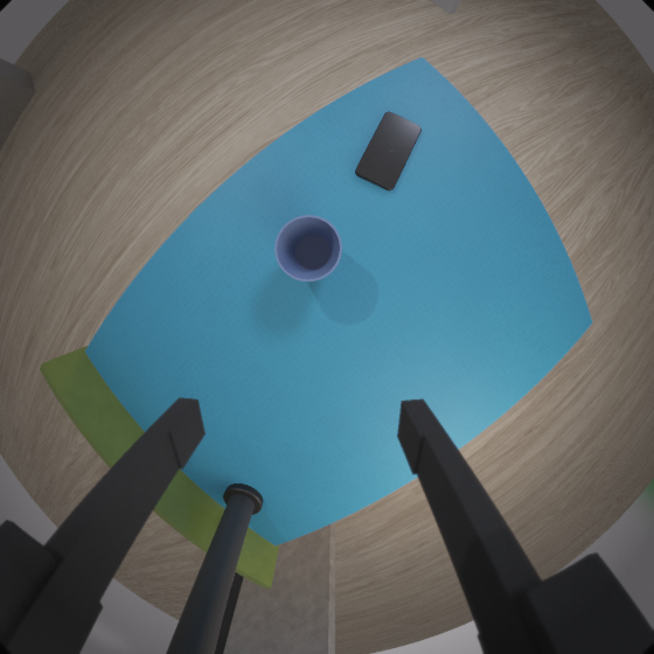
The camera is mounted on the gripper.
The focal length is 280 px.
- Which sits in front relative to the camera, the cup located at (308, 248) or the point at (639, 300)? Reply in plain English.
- Comparing how far the cup located at (308, 248) and the point at (639, 300) are from the camera, the nearer is the cup located at (308, 248).
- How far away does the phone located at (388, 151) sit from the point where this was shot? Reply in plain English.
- The phone located at (388, 151) sits 39.1 cm from the camera.
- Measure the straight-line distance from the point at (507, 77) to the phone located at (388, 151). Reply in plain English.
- A straight line from the point at (507, 77) to the phone located at (388, 151) would be 143.0 cm long.
